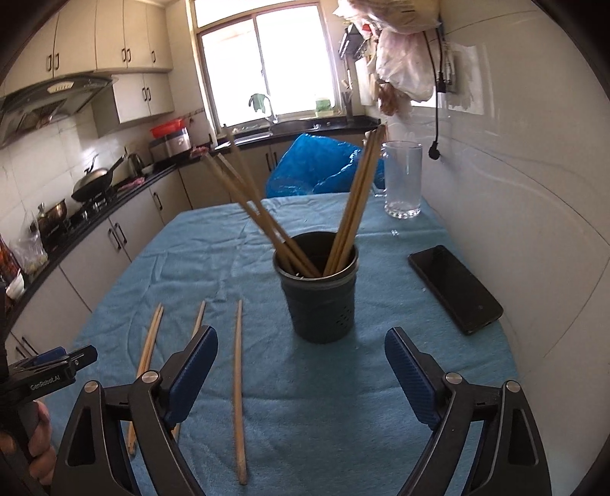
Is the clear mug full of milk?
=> No, the clear mug looks empty.
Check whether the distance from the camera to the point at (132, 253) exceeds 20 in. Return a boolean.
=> True
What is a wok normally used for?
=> It is normally used for frying or stir-frying food.
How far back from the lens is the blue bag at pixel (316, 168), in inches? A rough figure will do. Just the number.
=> 32
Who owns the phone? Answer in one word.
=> Unknown
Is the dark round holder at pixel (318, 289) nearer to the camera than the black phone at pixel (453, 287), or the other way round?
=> dark round holder
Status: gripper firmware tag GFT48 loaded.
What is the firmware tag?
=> The tag is GFT48.
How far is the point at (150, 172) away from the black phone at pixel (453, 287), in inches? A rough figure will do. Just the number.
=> 77
